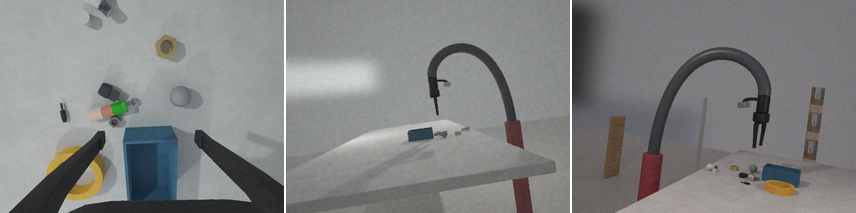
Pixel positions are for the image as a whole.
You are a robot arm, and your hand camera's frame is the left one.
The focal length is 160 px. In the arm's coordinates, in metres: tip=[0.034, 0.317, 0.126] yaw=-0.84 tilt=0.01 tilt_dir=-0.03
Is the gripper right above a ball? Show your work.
Ball: pixel (180, 96)
Spot straight below the gripper: (145, 105)
Error right in the picture: about 0.054 m
Error up in the picture: about 0.024 m
Picture right, in the arm's axes = (cos(yaw), sin(yaw)) = (cos(-0.84), sin(-0.84)) = (0.667, -0.745)
Picture up, in the arm's axes = (-sin(yaw), cos(yaw)) = (0.745, 0.667)
Move = error right * picture right + error up * picture up = 0.054 * (0.667, -0.745) + 0.024 * (0.745, 0.667) = (0.054, -0.024) m
Target = tip + move = (0.034, 0.317) + (0.054, -0.024) = (0.088, 0.293) m
Distance to move = sqrt(0.054^2 + (-0.024)^2) = 0.059 m
Lined up (within 0.02 m)? 0.059 >= 0.02, so no
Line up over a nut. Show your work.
Nut: pixel (132, 103)
Spot straight below the gripper: (145, 105)
Error right in the picture: about -0.023 m
Error up in the picture: about 0.004 m
Picture right, in the arm's axes = (cos(yaw), sin(yaw)) = (cos(-0.84), sin(-0.84)) = (0.667, -0.745)
Picture up, in the arm's axes = (-sin(yaw), cos(yaw)) = (0.745, 0.667)
Move = error right * picture right + error up * picture up = -0.023 * (0.667, -0.745) + 0.004 * (0.745, 0.667) = (-0.012, 0.020) m
Target = tip + move = (0.034, 0.317) + (-0.012, 0.020) = (0.022, 0.337) m
Distance to move = sqrt((-0.012)^2 + 0.020^2) = 0.023 m
Lined up before moving (within 0.02 m)? 0.023 >= 0.02, so no
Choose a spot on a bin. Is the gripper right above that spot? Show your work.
Bin: pixel (151, 163)
Spot straight below the gripper: (145, 105)
Error right in the picture: about 0.012 m
Error up in the picture: about -0.117 m
Picture right, in the arm's axes = (cos(yaw), sin(yaw)) = (cos(-0.84), sin(-0.84)) = (0.667, -0.745)
Picture up, in the arm's axes = (-sin(yaw), cos(yaw)) = (0.745, 0.667)
Move = error right * picture right + error up * picture up = 0.012 * (0.667, -0.745) + (-0.117) * (0.745, 0.667) = (-0.079, -0.087) m
Target = tip + move = (0.034, 0.317) + (-0.079, -0.087) = (-0.045, 0.230) m
Distance to move = sqrt((-0.079)^2 + (-0.087)^2) = 0.118 m
Lined up (within 0.02 m)? 0.118 >= 0.02, so no
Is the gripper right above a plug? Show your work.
Plug: pixel (108, 92)
Spot straight below the gripper: (145, 105)
Error right in the picture: about -0.060 m
Error up in the picture: about 0.029 m
Picture right, in the arm's axes = (cos(yaw), sin(yaw)) = (cos(-0.84), sin(-0.84)) = (0.667, -0.745)
Picture up, in the arm's axes = (-sin(yaw), cos(yaw)) = (0.745, 0.667)
Move = error right * picture right + error up * picture up = -0.060 * (0.667, -0.745) + 0.029 * (0.745, 0.667) = (-0.018, 0.064) m
Target = tip + move = (0.034, 0.317) + (-0.018, 0.064) = (0.016, 0.381) m
Distance to move = sqrt((-0.018)^2 + 0.064^2) = 0.066 m
Lined up (within 0.02 m)? 0.066 >= 0.02, so no
